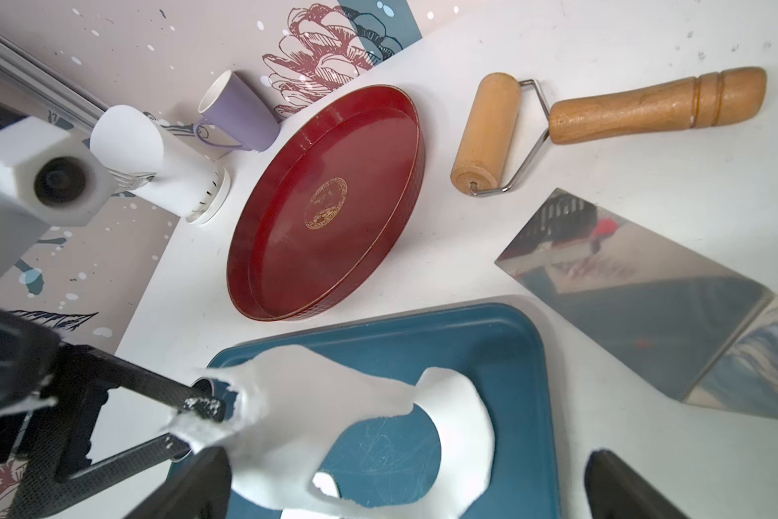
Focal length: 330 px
Operator: Which sideways direction is toward the red plate near 332,200 for the gripper, left or right?
Options: left | right
Robot: left
Operator: Given that the wooden rolling pin near 715,98 won't move, must the red plate near 332,200 go left or right to reach it?
Options: right | left
Robot: right
Operator: Which way across the photo must the wooden rolling pin near 715,98 be dragged so that it reaches the blue tray near 382,462? Answer right or left.
Options: left | right
Robot: left
Operator: Does sliding the wooden rolling pin near 715,98 across to the red plate near 332,200 bring it closer to the camera or take it farther from the camera?
Options: closer | farther
Robot: farther
Operator: For the red plate near 332,200 to reach the blue tray near 382,462, which depth direction relative to the camera is needed: farther or closer?
Options: closer | farther
Robot: closer
